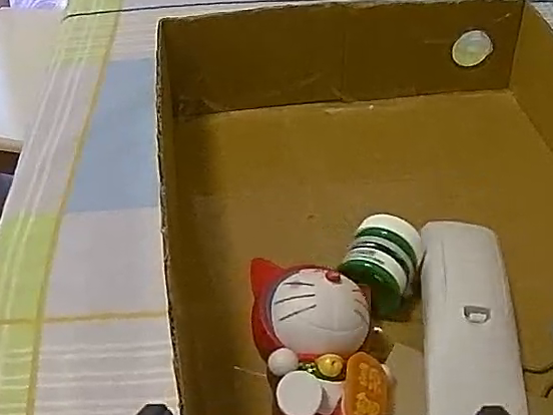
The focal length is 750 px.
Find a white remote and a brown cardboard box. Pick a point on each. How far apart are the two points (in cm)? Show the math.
White remote: at (472, 336), depth ≈ 28.6 cm
Brown cardboard box: at (299, 123), depth ≈ 41.4 cm
Difference across the image ≈ 12.4 cm
Depth difference = 41.4 − 28.6 = 12.8 cm
Straight-line distance = √(difference across the image² + depth difference²) = √(12.4² + 12.8²) = 17.8 cm
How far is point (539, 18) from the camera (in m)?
0.394
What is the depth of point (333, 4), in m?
0.393
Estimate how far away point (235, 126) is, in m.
0.410
